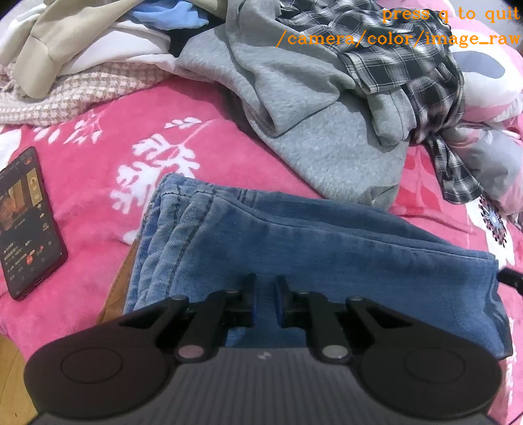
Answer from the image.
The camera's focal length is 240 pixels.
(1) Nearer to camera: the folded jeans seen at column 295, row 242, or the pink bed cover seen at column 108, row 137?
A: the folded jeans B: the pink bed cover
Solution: A
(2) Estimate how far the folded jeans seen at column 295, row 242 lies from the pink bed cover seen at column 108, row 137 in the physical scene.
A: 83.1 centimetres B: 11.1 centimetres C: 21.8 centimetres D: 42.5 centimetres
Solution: C
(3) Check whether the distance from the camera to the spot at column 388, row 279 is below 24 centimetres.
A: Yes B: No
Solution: A
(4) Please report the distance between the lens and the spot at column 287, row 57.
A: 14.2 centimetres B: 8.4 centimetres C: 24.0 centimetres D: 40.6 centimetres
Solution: C
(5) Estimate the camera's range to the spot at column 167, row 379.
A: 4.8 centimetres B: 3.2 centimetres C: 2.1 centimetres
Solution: A
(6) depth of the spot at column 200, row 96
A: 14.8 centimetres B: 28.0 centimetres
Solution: B
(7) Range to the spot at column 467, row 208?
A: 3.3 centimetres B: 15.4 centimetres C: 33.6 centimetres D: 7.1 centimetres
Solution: C
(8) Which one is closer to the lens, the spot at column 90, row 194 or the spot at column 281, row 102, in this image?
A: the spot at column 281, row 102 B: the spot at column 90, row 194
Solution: B
